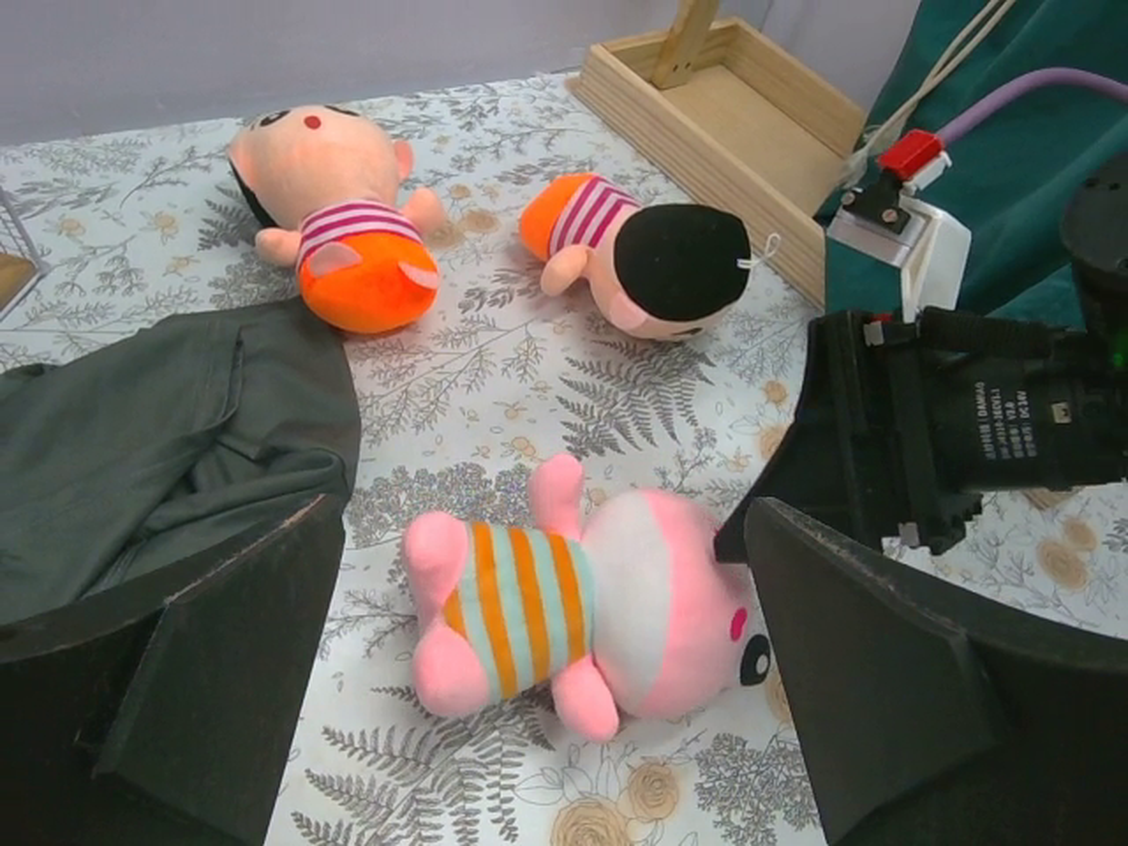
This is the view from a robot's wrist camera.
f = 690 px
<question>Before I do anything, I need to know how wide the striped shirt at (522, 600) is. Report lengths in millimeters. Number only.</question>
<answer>71</answer>
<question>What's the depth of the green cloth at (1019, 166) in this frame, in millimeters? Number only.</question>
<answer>470</answer>
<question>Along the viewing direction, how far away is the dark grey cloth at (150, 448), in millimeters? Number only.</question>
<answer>361</answer>
